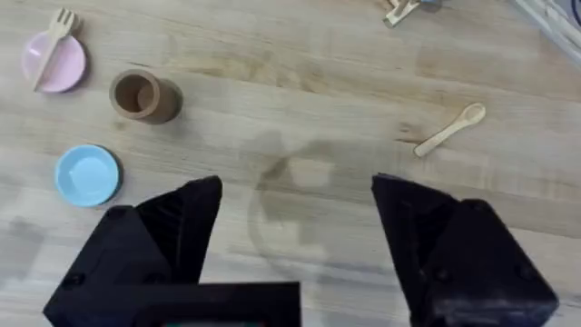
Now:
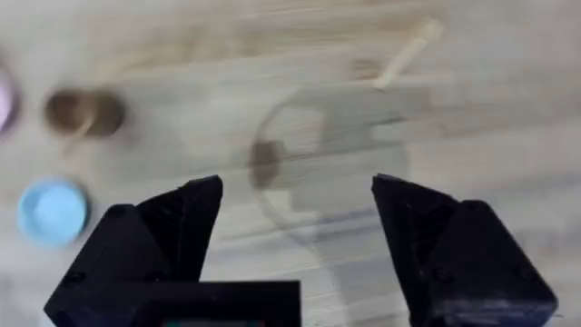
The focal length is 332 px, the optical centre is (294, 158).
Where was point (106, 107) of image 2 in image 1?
[167, 99]
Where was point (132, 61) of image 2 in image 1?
[201, 65]
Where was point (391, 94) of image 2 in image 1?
[425, 162]
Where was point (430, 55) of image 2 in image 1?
[470, 138]
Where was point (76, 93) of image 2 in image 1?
[147, 80]
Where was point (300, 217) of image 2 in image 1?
[307, 252]
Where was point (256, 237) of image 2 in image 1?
[260, 258]
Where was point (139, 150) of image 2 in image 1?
[180, 145]
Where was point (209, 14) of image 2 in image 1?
[281, 45]
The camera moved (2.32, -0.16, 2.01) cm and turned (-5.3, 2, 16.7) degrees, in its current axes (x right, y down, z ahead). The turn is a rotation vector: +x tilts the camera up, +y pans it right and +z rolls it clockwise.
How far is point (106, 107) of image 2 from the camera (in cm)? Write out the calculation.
Same point in image 1: (167, 99)
Lens distortion: small
Without the rotation = (167, 99) rotated by (5.3, -2, -16.7) degrees = (135, 108)
Parallax in x = 135 - 106 = 29 px
Pixels from centre = 135 - 294 = -159 px
Depth = (focal length · move right - pixels from centre · move ahead) / parallax = (332 · 2.32 - (-159) · 2.01) / 29 = (770.24 - (-319.59)) / 29 = 1089.83 / 29 = 37.6 cm
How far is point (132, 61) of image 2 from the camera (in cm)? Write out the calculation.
Same point in image 1: (201, 65)
Lens distortion: small
Without the rotation = (201, 65) rotated by (5.3, -2, -16.7) degrees = (157, 64)
Parallax in x = 157 - 132 = 25 px
Pixels from centre = 157 - 294 = -137 px
Depth = (focal length · move right - pixels from centre · move ahead) / parallax = (332 · 2.32 - (-137) · 2.01) / 25 = (770.24 - (-275.37)) / 25 = 1045.61 / 25 = 41.8 cm
